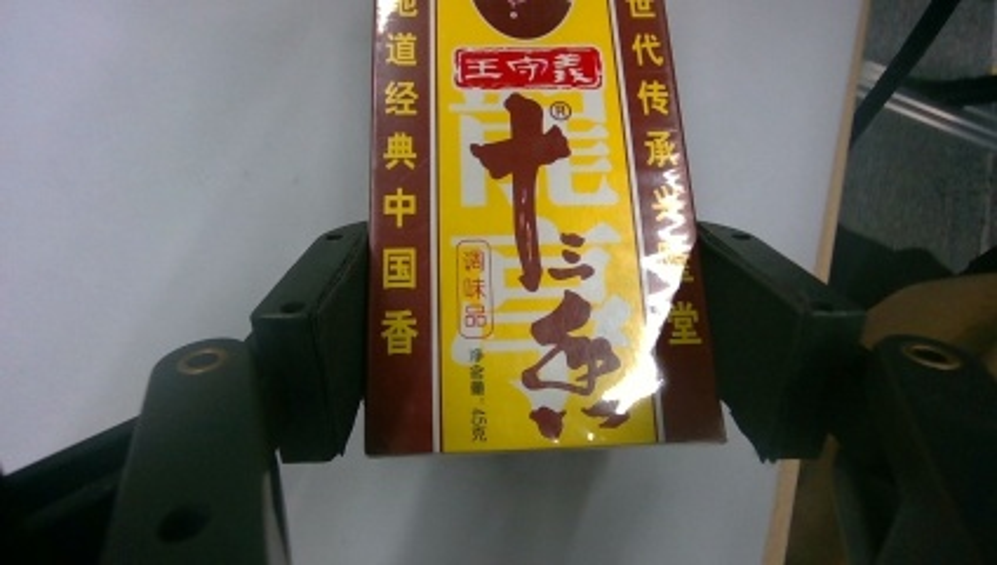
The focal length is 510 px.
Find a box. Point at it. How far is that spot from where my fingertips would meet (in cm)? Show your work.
Where the fingertips would meet: at (520, 260), depth ≈ 10.8 cm
Box: at (534, 257), depth ≈ 8.3 cm
Ahead = object depth - fingertip depth = 8.3 - 10.8 = -2.5 cm
Right of the fingertips ≈ 0.1 cm
Down from the fingertips ≈ 0.1 cm
Distance = sqrt(ahead^2 + right^2 + down^2) = sqrt((-2.5)^2 + 0.1^2 + 0.1^2) = 2.5 cm
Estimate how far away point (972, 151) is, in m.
1.080
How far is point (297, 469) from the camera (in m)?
0.113
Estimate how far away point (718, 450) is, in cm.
12.2
